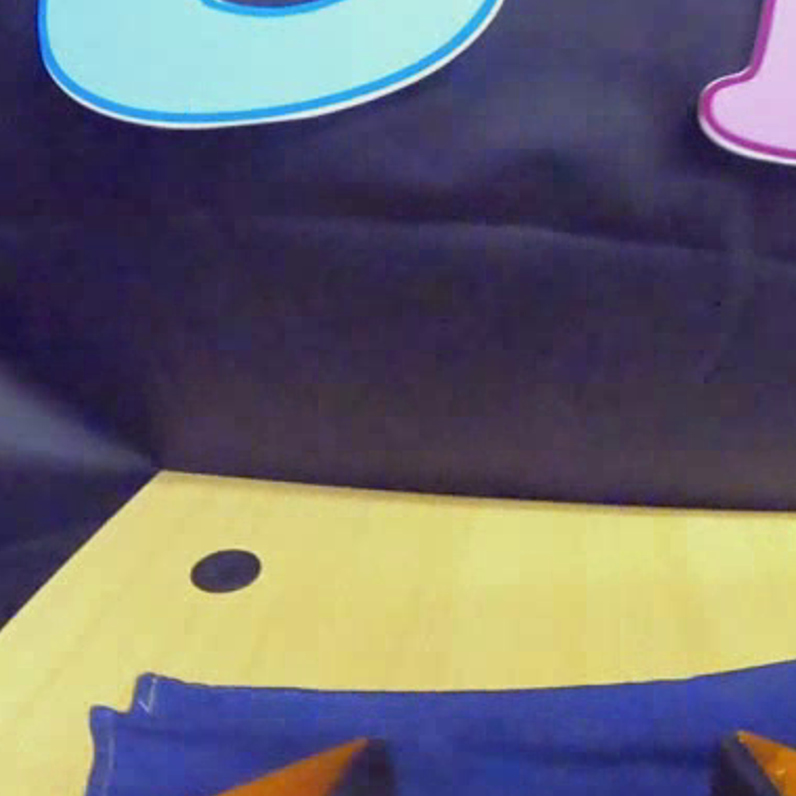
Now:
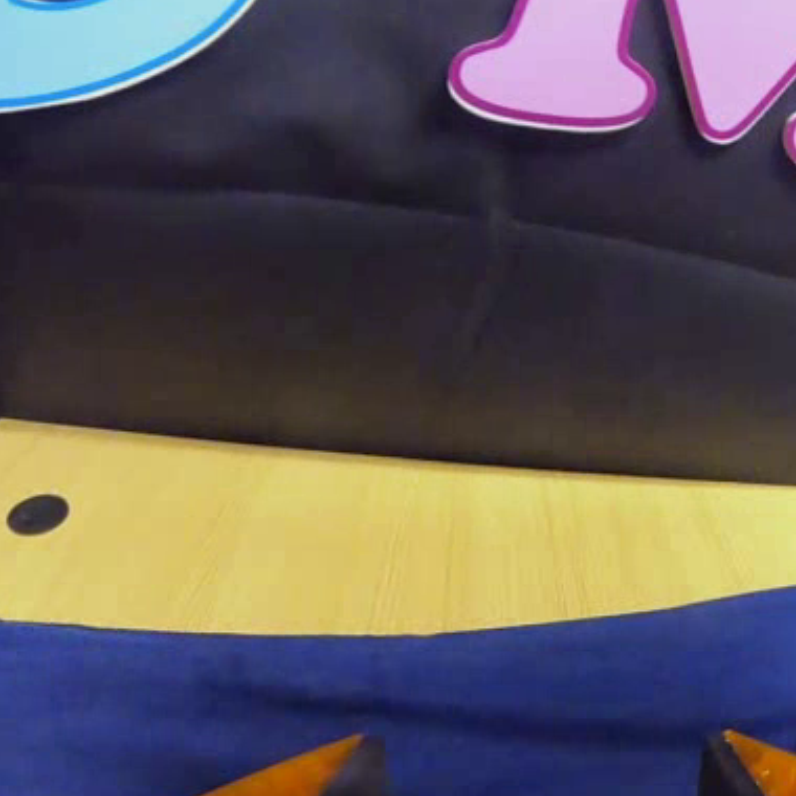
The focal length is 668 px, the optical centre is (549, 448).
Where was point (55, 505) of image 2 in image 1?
[244, 561]
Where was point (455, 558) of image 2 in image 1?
[691, 602]
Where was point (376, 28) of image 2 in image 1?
[611, 55]
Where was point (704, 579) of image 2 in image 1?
out of view
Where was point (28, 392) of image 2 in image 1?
[199, 441]
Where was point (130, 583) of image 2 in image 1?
[344, 642]
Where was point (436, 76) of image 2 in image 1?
[684, 109]
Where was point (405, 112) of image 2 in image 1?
[651, 144]
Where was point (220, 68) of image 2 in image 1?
[451, 90]
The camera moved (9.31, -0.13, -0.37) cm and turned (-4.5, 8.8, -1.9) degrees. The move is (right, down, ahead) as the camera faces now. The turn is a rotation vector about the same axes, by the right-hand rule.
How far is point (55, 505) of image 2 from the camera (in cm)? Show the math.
In image 1: (244, 561)
Lens distortion: too large to triangulate
Depth by eye ≈ 42.4 cm
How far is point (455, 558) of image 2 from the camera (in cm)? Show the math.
In image 1: (691, 602)
Lens distortion: too large to triangulate
Depth by eye ≈ 47.3 cm
